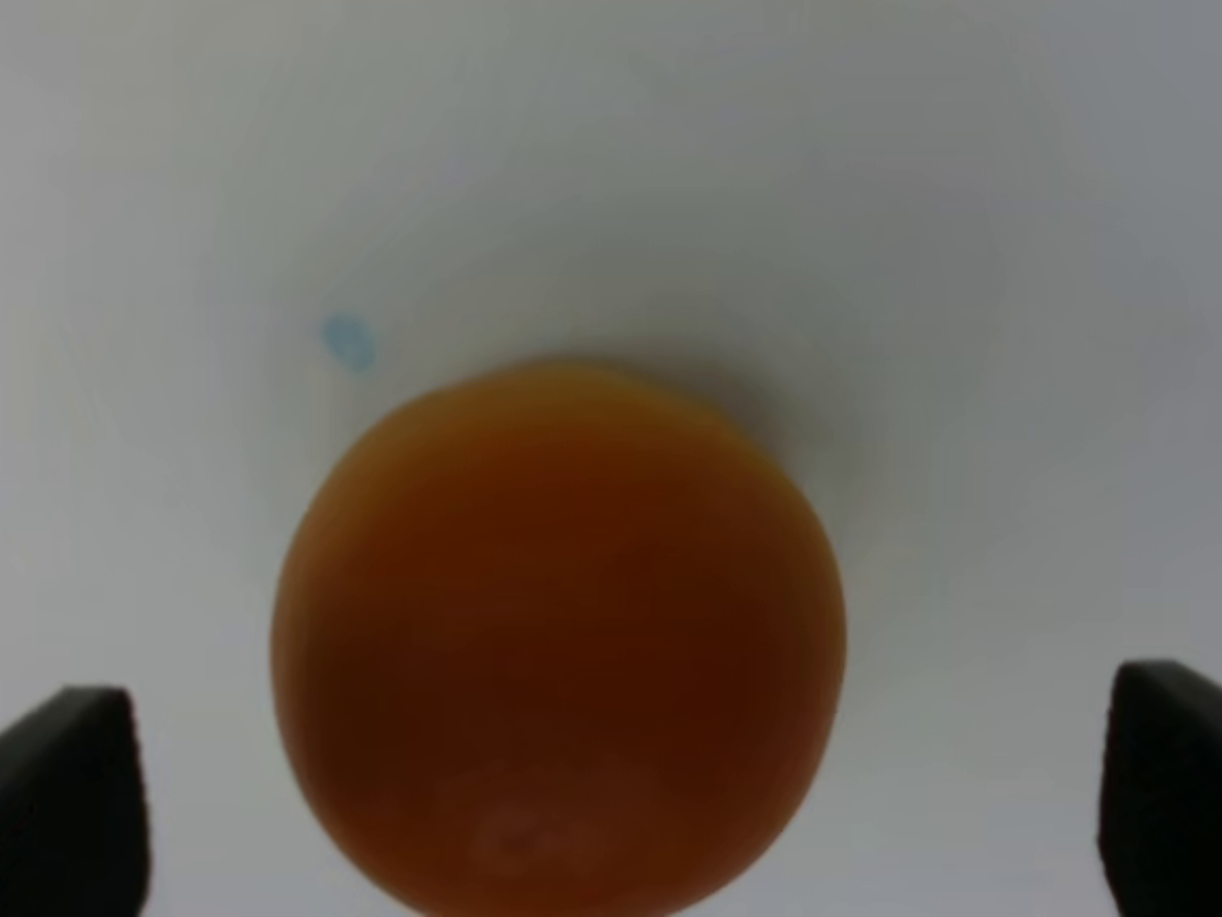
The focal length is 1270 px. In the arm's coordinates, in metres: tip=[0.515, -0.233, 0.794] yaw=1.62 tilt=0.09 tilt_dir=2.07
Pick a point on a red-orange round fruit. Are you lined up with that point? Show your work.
Red-orange round fruit: at (556, 631)
Spot straight below the gripper: (620, 708)
Gap right in the image ≈ -0.007 m
Gap up in the image ≈ 0.006 m
Image right, in the arm's axes = (cos(yaw), sin(yaw)) = (cos(1.62), sin(1.62)) = (-0.049, 0.999)
Image up, in the arm's axes = (-sin(yaw), cos(yaw)) = (-0.999, -0.049)
Move = gap right * image right + gap up * image up = -0.007 * (-0.049, 0.999) + 0.006 * (-0.999, -0.049) = (-0.006, -0.007) m
Goal = tip + move = (0.515, -0.233) + (-0.006, -0.007) = (0.509, -0.240) m
Distance to move = sqrt((-0.006)^2 + (-0.007)^2) = 0.009 m
Lined up (within 0.02 m)? 0.009 < 0.02, so yes
